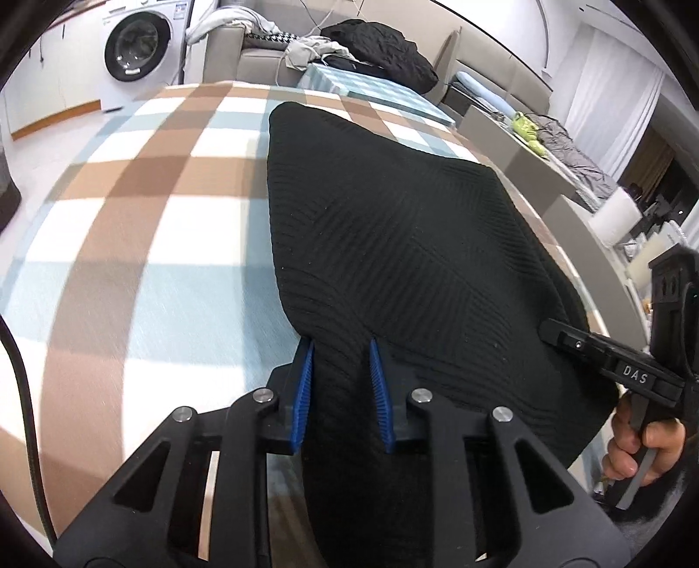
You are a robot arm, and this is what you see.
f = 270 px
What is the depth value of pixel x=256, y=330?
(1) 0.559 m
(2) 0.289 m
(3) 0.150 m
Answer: 3
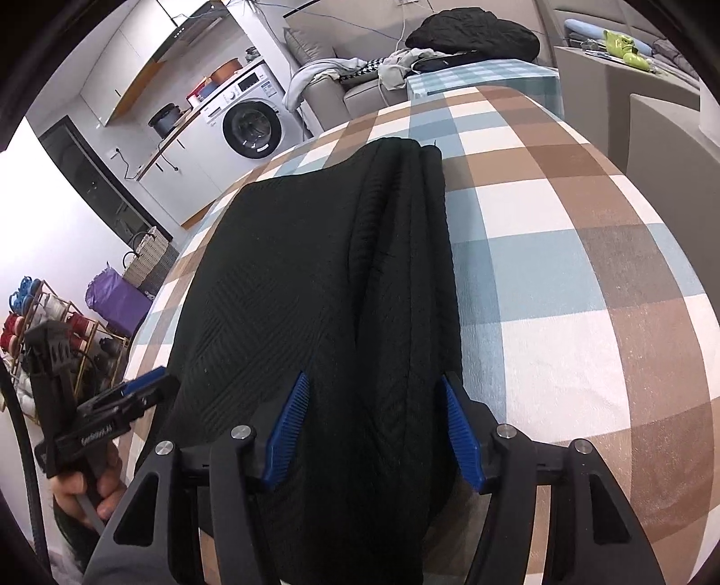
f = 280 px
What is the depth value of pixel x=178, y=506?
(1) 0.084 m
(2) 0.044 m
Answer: 2
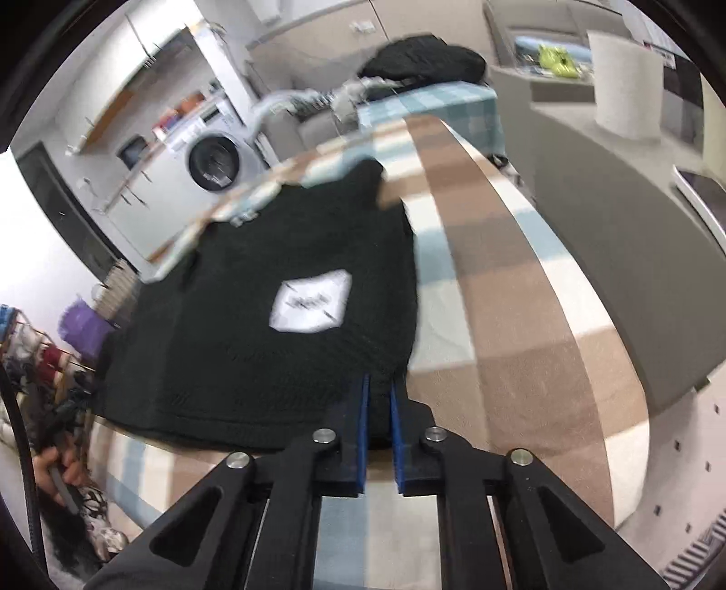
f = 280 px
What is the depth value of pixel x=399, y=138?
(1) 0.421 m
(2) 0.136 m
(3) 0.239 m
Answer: 1
